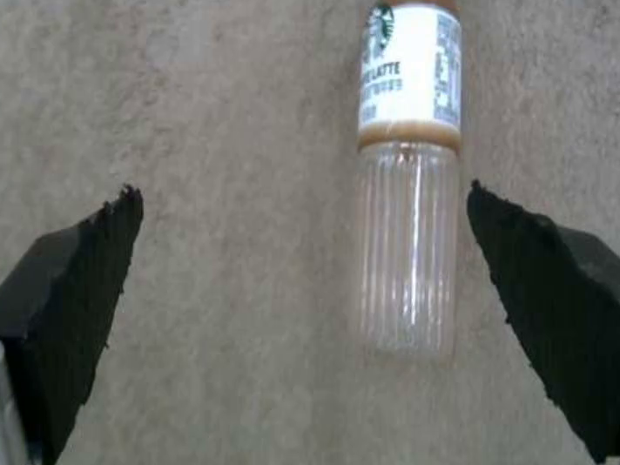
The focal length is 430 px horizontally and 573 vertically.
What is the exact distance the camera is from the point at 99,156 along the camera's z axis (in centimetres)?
29.5

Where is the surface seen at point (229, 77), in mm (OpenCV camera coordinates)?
(-54, -78, 279)

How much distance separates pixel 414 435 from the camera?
0.797ft

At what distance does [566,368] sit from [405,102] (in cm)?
14.1

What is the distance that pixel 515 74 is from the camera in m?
0.246

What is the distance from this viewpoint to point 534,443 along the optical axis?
232mm

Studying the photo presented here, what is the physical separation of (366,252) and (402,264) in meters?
0.022

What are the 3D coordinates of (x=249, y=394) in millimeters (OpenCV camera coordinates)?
(-38, 74, 261)

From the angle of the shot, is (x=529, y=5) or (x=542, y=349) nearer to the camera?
(x=542, y=349)

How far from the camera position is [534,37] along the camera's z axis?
24.6cm

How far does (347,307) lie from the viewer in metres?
0.254

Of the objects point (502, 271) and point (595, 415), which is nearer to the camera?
point (595, 415)

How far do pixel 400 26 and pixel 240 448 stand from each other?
8.01 inches

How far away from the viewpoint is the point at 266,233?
26.7cm

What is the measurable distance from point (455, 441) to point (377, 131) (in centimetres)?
13.2

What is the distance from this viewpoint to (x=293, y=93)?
269 millimetres

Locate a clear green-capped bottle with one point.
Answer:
(412,138)
